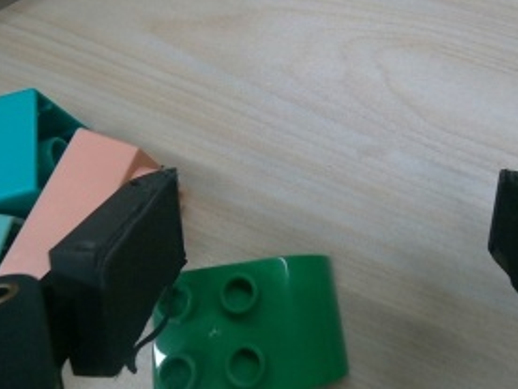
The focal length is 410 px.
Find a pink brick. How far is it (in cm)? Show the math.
Location: (76, 196)
Endpoints: (6, 254), (123, 144)
Span in pixels = √((123 − 6)² + (254 − 144)²) = 161 px
Actual span ≈ 3.8 cm
Depth = focal length × actual span ÷ span in pixels = 410 × 3.8 ÷ 161 = 9.7 cm
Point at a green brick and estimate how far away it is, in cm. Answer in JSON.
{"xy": [254, 333], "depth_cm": 9.8}
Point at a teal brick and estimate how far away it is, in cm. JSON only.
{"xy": [6, 151], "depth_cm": 10.8}
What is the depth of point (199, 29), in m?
0.156
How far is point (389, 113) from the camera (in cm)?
13.8
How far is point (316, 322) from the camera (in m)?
0.103
